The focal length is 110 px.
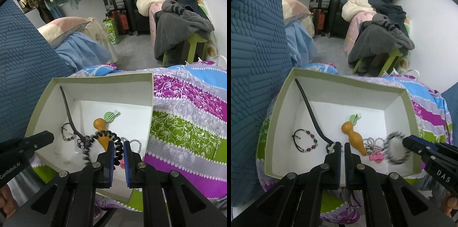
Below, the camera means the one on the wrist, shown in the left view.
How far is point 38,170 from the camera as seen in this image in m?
0.17

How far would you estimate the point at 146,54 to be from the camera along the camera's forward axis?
3.185 ft

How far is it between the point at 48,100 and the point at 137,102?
0.728 ft

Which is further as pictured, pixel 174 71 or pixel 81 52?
pixel 81 52

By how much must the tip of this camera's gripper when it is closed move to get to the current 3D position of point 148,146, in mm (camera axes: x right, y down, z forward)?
(65, 28, 77)

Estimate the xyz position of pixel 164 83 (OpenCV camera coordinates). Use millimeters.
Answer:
(130, -79, 247)

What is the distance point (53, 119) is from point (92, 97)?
0.400 feet

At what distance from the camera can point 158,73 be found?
255mm

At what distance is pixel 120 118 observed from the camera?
0.834ft

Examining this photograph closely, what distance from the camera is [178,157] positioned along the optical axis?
16.9 cm

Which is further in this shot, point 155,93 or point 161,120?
point 155,93

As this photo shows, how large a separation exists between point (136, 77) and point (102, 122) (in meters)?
0.13

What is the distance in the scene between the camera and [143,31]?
3.749ft

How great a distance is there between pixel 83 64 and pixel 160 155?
1.397ft

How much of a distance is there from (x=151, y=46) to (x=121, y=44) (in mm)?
385

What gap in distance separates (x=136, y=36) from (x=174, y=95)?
4.745 ft

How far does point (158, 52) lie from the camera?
2.315 feet

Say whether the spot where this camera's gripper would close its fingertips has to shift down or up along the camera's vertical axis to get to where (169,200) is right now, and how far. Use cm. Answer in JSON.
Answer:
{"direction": "down", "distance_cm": 1.9}

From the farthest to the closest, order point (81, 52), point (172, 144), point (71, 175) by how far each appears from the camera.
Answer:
1. point (81, 52)
2. point (172, 144)
3. point (71, 175)

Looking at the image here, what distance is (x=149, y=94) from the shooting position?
198 millimetres

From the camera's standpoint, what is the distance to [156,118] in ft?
0.75

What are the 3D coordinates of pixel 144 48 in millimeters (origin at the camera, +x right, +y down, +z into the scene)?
(351, -754, 1030)

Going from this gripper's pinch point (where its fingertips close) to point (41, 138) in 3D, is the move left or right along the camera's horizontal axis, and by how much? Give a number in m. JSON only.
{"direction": "left", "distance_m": 0.116}

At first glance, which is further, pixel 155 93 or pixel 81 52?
pixel 81 52

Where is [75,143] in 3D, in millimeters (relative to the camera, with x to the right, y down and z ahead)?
(-100, 78, 259)

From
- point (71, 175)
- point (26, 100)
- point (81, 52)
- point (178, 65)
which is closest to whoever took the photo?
point (71, 175)

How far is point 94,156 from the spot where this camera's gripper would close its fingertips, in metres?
0.13
